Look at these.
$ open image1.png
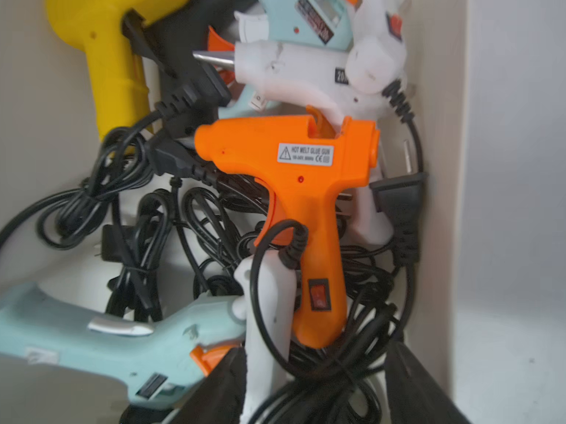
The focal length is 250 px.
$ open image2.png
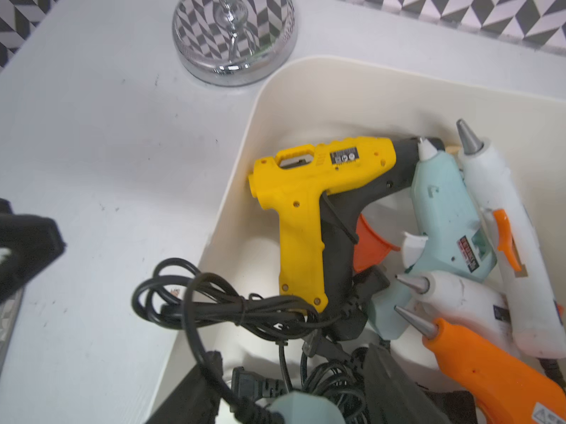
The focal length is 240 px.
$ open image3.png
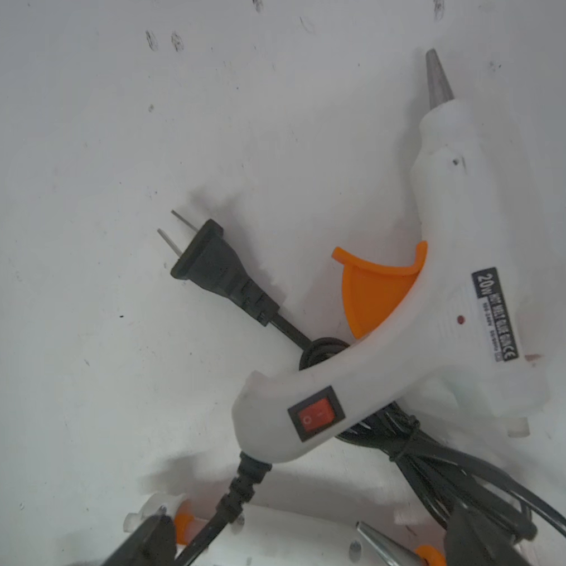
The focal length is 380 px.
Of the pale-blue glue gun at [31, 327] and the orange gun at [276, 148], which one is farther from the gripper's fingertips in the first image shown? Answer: the pale-blue glue gun
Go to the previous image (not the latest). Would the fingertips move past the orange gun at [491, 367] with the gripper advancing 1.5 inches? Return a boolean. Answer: true
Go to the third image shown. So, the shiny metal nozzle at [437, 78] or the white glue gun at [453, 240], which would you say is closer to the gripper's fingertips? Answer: the white glue gun
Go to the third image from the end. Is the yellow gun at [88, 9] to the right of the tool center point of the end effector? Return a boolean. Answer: false
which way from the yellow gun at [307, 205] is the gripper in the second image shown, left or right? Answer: left
